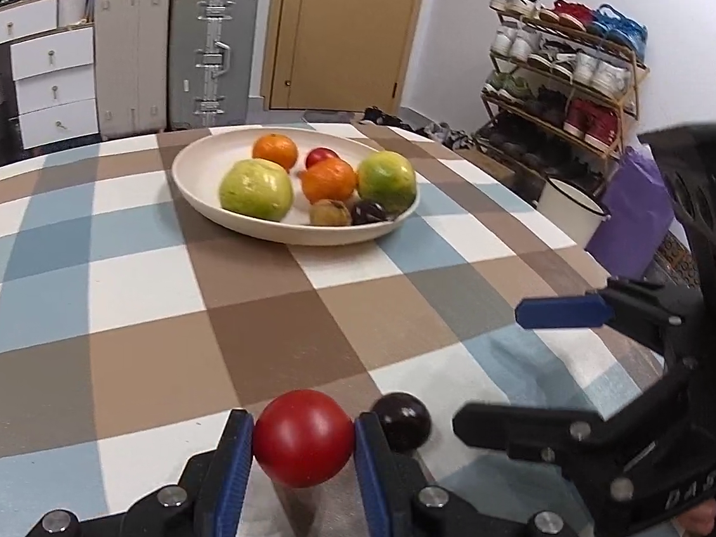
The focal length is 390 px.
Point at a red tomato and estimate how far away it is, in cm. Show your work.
Location: (305, 437)
Edge pixels: (263, 468), (341, 408)
Apparent size = sqrt((341 - 263)^2 + (468 - 408)^2) = 98 px
Physical size: about 3.0 cm
Depth = focal length * physical size / apparent size = 390 * 3.0 / 98 = 11.9 cm
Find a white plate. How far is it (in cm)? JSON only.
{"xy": [199, 167], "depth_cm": 30.6}
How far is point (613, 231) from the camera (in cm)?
101.4
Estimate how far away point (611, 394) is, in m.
0.199
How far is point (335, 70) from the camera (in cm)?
197.0
